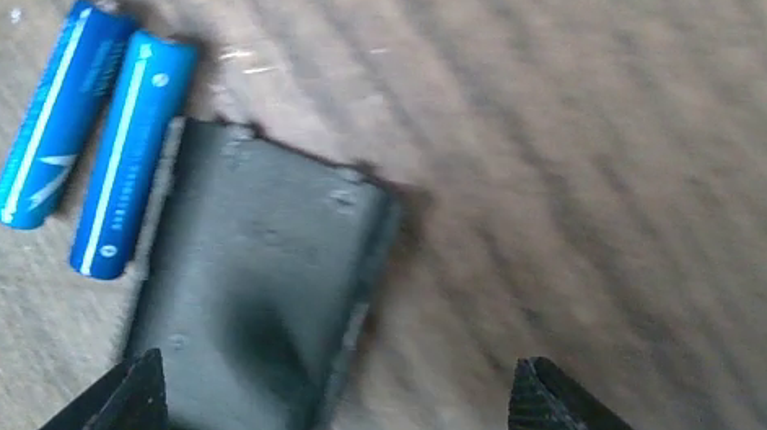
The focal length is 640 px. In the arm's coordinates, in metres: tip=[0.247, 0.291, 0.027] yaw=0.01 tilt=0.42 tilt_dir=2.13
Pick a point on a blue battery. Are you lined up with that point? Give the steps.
Blue battery: at (61, 114)
Spot straight below the gripper: (380, 365)
Offset right in the image ~ -0.054 m
Offset up in the image ~ 0.042 m
Image right, in the arm's axes = (cos(yaw), sin(yaw)) = (cos(0.01), sin(0.01)) = (1.000, 0.010)
Image up, in the arm's axes = (-sin(yaw), cos(yaw)) = (-0.010, 1.000)
Move = offset right * image right + offset up * image up = -0.054 * (1.000, 0.010) + 0.042 * (-0.010, 1.000) = (-0.054, 0.041) m
Target = tip + move = (0.247, 0.291) + (-0.054, 0.041) = (0.193, 0.332) m
Length of the move = sqrt((-0.054)**2 + 0.041**2) = 0.068 m
Lined up (within 0.02 m)? 0.068 >= 0.02, so no
